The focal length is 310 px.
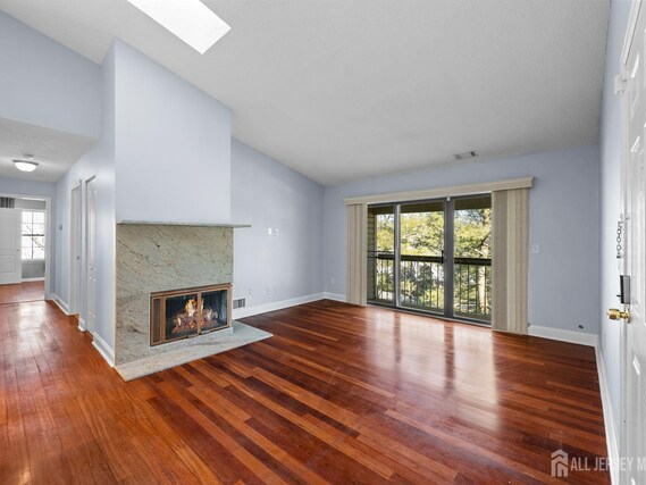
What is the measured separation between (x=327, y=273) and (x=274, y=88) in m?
3.99

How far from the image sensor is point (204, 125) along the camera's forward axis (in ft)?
12.8

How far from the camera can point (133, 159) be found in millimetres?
3226

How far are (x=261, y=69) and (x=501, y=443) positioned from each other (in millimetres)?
3801

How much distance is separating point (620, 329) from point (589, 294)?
2767mm

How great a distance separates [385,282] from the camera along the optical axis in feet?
19.6

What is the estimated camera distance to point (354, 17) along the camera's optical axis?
2.52 metres

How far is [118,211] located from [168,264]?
0.76m

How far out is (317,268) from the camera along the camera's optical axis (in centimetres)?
660

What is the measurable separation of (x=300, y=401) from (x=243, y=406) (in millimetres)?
444

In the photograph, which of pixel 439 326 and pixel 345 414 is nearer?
pixel 345 414

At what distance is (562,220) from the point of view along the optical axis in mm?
4074

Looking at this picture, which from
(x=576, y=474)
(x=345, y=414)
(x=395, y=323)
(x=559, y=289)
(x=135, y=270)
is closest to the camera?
(x=576, y=474)

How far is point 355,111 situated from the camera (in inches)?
149

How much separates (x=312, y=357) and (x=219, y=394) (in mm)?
1131

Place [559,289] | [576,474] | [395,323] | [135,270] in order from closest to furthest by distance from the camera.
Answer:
1. [576,474]
2. [135,270]
3. [559,289]
4. [395,323]

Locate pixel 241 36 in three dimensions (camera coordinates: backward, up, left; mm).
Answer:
(-2888, 1924, 772)

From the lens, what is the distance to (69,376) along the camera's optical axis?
111 inches

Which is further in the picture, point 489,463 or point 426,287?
point 426,287

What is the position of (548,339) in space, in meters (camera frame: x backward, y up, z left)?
(-4.11, -1.22, -2.85)

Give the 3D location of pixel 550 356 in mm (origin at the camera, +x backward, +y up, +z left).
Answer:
(-3544, -1240, -2468)

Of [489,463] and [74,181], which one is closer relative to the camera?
[489,463]

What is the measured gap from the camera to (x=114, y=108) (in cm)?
313
